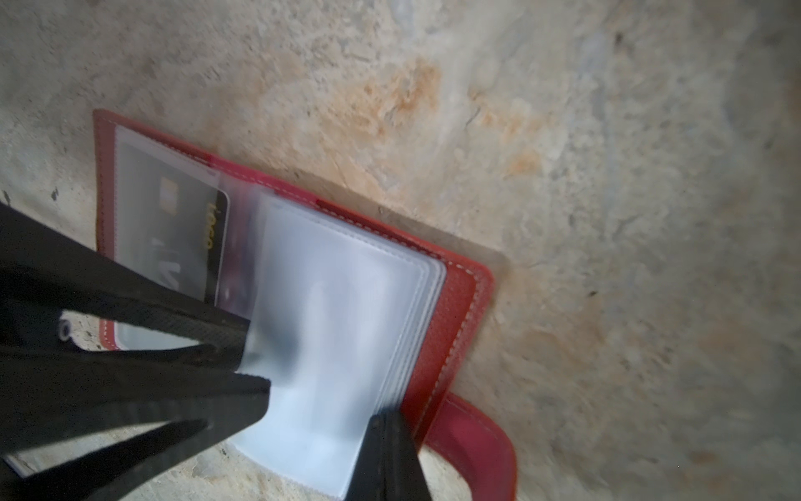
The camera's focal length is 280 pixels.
The gripper's remaining advance to be level with the black plastic VIP credit card located at (171, 207) is 5.1 centimeters.
From the wrist cam's viewpoint, getting the tool on the black plastic VIP credit card located at (171, 207) means going up.
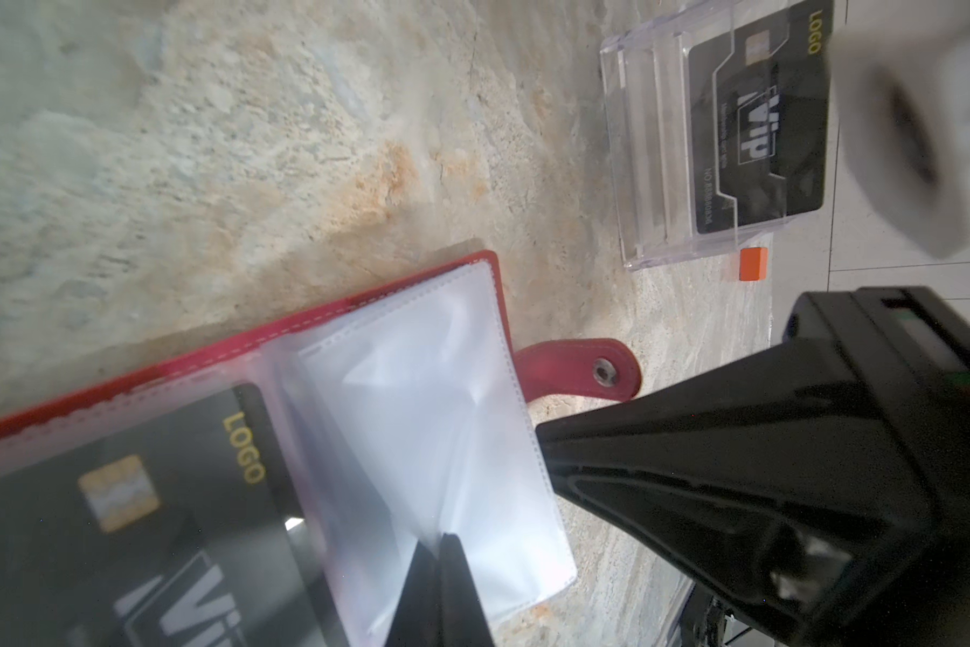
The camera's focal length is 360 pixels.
The gripper's remaining advance to be level with the black VIP card located at (757, 86) is 14.3 centimeters.
From the wrist cam's viewpoint, getting the tool on the black VIP card located at (757, 86) means going up.
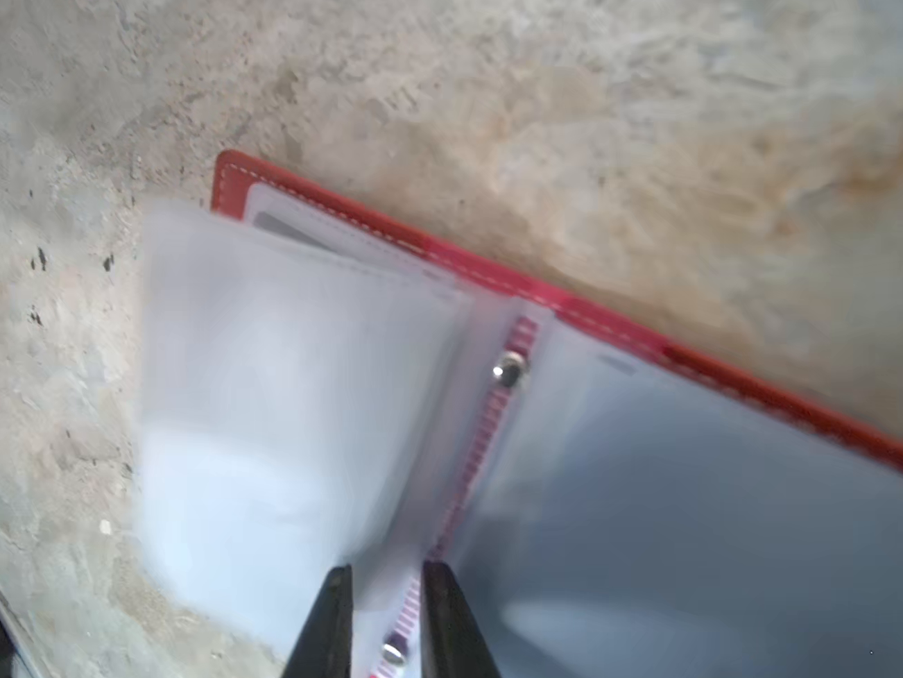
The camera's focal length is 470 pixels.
From the wrist cam's viewpoint, getting the tool on the red card holder located at (661, 361) means going up.
